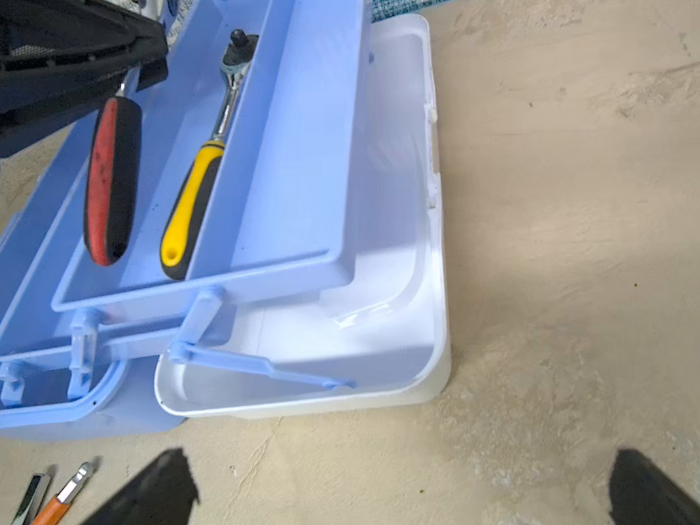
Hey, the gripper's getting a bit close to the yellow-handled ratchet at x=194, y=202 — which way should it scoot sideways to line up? Left.
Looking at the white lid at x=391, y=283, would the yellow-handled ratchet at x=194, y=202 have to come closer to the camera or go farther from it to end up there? Farther.
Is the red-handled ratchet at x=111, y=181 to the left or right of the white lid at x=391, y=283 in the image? Left.
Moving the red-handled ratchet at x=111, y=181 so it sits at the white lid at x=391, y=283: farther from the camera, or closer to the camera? Farther.
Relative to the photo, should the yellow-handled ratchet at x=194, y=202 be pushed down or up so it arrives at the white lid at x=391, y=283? Down.
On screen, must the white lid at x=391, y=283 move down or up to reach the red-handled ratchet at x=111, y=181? Up.
